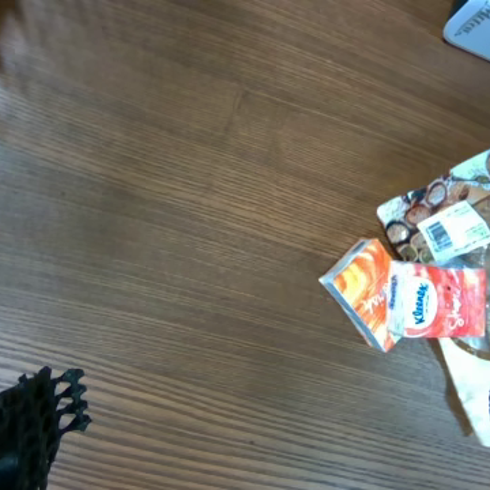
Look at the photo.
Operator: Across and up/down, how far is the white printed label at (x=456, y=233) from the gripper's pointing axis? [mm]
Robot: right by 143 mm, down by 73 mm
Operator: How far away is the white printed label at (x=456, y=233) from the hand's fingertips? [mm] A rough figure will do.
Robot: 296 mm
